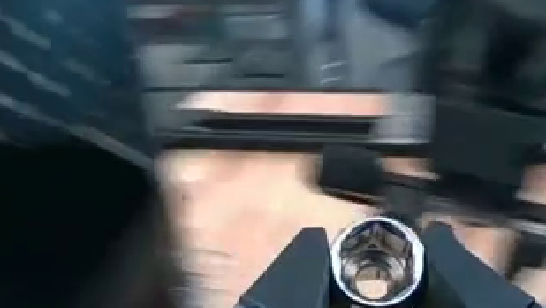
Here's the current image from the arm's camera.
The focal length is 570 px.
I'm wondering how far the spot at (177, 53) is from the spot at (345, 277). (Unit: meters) approximately 2.87 metres
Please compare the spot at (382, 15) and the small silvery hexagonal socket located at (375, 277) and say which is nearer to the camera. the small silvery hexagonal socket located at (375, 277)
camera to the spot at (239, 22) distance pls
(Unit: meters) approximately 2.48 metres
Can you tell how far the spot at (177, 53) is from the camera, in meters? approximately 2.88 metres
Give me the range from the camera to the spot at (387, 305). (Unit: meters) approximately 0.09 metres
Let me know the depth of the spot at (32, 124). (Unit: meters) approximately 0.29 metres
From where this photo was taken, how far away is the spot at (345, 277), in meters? approximately 0.09 metres
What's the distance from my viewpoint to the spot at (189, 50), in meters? approximately 2.70 metres
